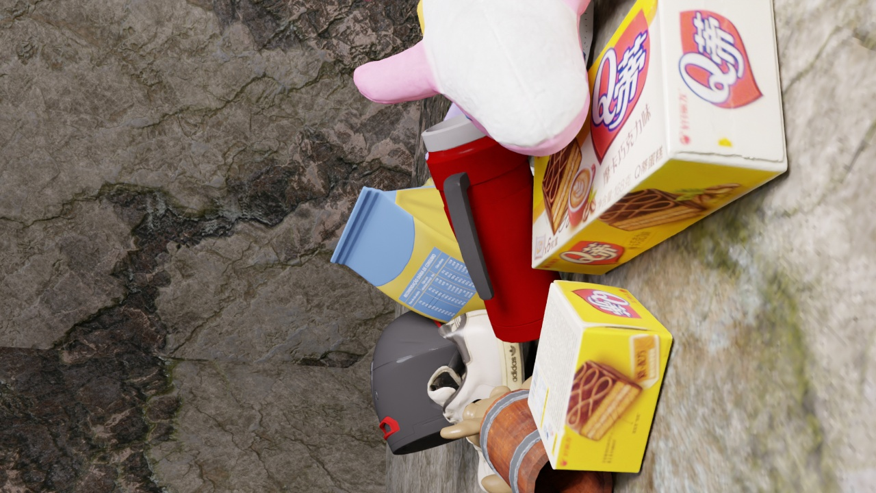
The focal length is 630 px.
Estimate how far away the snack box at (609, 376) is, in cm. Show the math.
Opposite edges: (600, 284), (600, 471)
True size ≈ 12.9 cm
Apparent size = 471 - 284 = 187 px
Distance = focal length * true size / apparent size = 630 * 12.9 / 187 = 43.5 cm
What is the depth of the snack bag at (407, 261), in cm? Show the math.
Opposite edges: (330, 260), (462, 260)
True size ≈ 14.8 cm
Apparent size = 462 - 330 = 132 px
Distance = focal length * true size / apparent size = 630 * 14.8 / 132 = 70.6 cm
